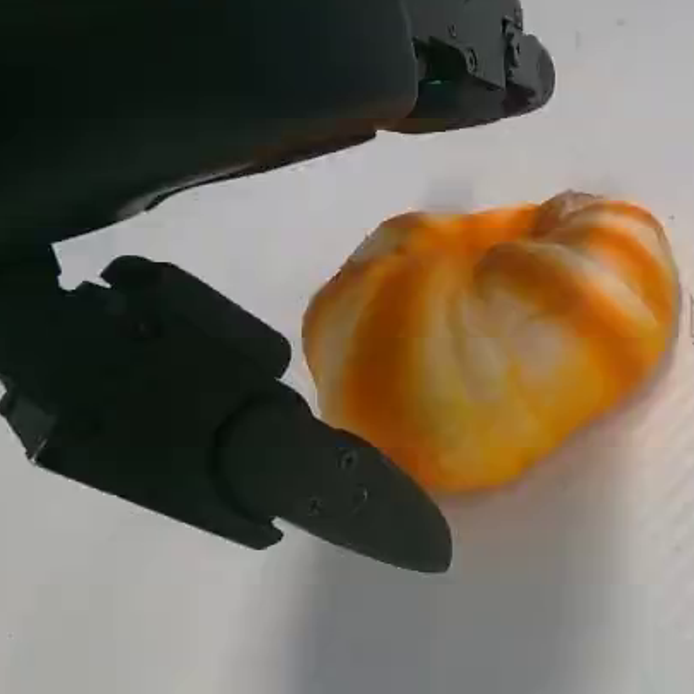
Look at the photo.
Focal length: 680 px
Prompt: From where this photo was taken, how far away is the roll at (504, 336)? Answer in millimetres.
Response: 165 millimetres

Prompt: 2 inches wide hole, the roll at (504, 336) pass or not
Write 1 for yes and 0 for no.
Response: 0

